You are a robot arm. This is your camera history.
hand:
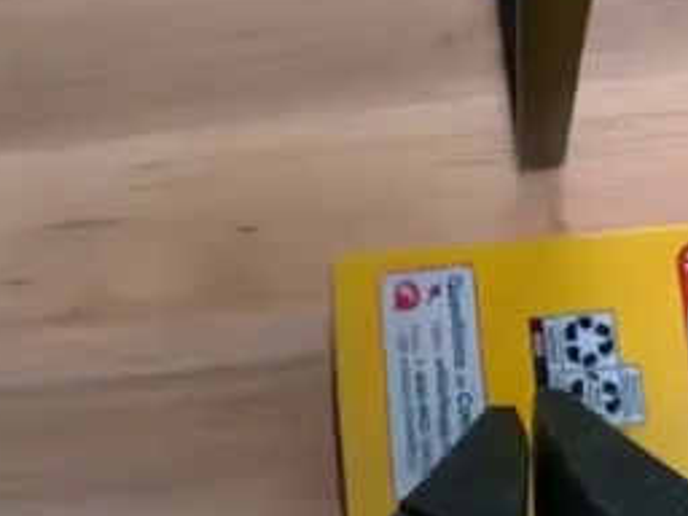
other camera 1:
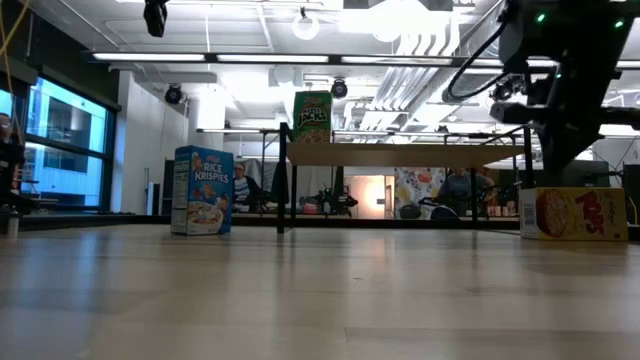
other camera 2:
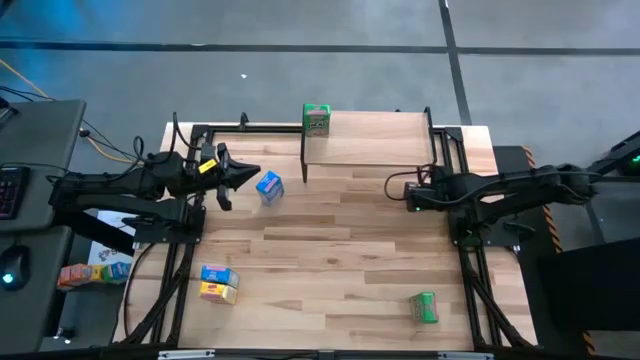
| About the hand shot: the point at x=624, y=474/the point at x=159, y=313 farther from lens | the point at x=159, y=313 |
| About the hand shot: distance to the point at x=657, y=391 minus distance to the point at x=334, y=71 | -8.4 cm |
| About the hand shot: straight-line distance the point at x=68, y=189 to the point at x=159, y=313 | 4.0 cm |
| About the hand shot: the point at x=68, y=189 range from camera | 22.4 cm |
